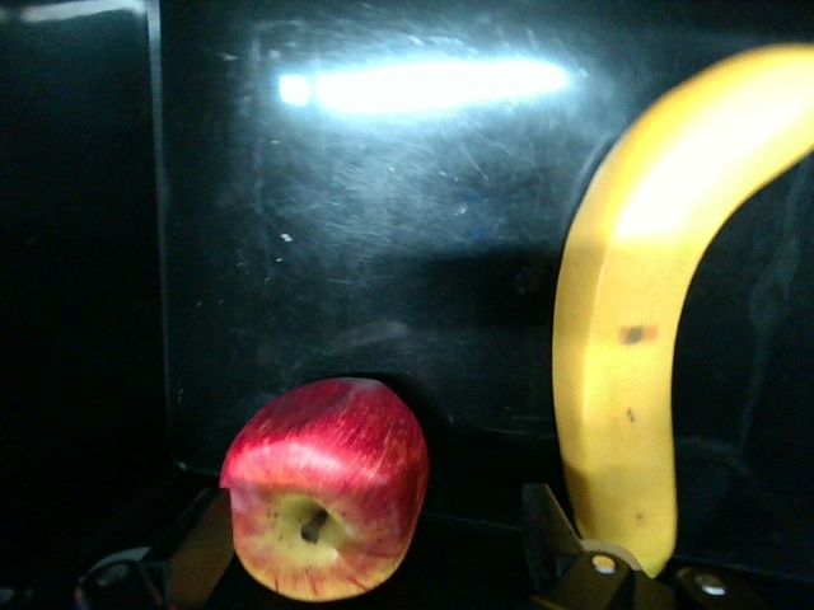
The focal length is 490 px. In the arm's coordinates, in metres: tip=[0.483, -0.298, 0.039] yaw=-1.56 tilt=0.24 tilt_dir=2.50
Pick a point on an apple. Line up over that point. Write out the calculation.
Apple: pixel (323, 489)
Where the gripper would land: (380, 496)
Error right in the image ≈ -0.013 m
Error up in the image ≈ 0.013 m
Image right, in the arm's axes = (cos(yaw), sin(yaw)) = (cos(-1.56), sin(-1.56)) = (0.011, -1.000)
Image up, in the arm's axes = (-sin(yaw), cos(yaw)) = (1.000, 0.011)
Move = error right · image right + error up · image up = -0.013 · (0.011, -1.000) + 0.013 · (1.000, 0.011) = (0.013, 0.013) m
New position = tip + move = (0.483, -0.298) + (0.013, 0.013) = (0.496, -0.285) m
Distance to move = √(0.013² + 0.013²) = 0.018 m
Lined up to begin with (within 0.02 m)? 0.018 < 0.02, so yes
